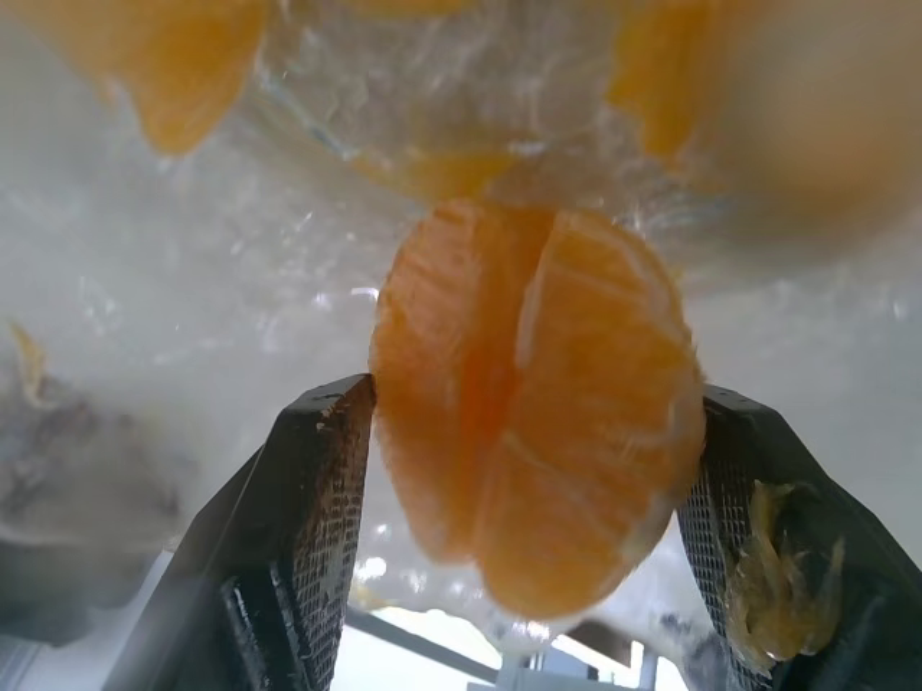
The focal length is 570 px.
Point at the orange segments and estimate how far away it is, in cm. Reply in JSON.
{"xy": [540, 403], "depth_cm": 7.8}
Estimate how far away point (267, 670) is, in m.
0.06
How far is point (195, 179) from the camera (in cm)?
9.6
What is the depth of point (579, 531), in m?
0.08
